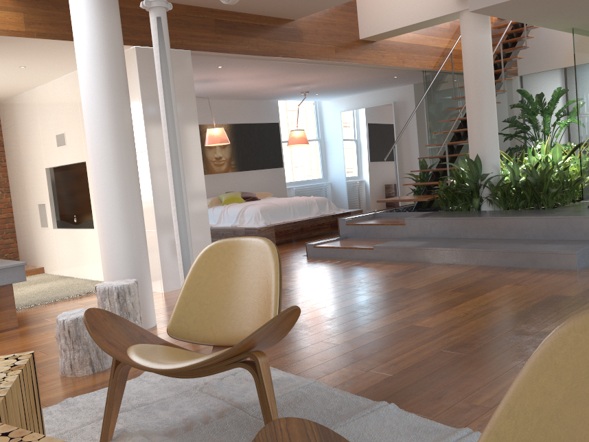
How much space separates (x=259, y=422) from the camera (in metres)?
2.52

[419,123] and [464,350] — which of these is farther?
[419,123]

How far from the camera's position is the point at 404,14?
23.4ft

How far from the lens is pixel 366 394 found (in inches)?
107

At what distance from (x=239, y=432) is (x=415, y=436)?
0.70 meters

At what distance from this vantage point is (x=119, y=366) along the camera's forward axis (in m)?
2.48

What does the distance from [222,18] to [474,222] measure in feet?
10.8

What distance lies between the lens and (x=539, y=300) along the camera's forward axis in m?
4.08

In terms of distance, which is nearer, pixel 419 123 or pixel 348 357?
pixel 348 357

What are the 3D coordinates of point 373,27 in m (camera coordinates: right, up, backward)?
(0.97, 2.39, -7.50)

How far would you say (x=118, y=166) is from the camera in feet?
13.8

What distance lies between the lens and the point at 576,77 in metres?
6.62

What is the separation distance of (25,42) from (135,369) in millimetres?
3058

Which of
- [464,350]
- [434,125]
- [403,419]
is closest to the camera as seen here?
[403,419]

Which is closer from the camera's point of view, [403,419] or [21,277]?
[403,419]

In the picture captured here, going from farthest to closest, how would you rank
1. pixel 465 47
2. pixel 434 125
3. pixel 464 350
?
pixel 434 125 → pixel 465 47 → pixel 464 350

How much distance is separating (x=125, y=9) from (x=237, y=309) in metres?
3.74

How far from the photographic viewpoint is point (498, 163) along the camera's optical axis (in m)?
6.73

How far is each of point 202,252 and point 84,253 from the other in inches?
171

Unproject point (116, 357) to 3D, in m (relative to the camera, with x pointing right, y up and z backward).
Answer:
(-0.68, -0.52, -2.33)

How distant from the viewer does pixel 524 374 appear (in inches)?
46.5

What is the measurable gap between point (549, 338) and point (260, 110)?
10.4 m

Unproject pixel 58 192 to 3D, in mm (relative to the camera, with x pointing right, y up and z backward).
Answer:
(-2794, 337, -7229)
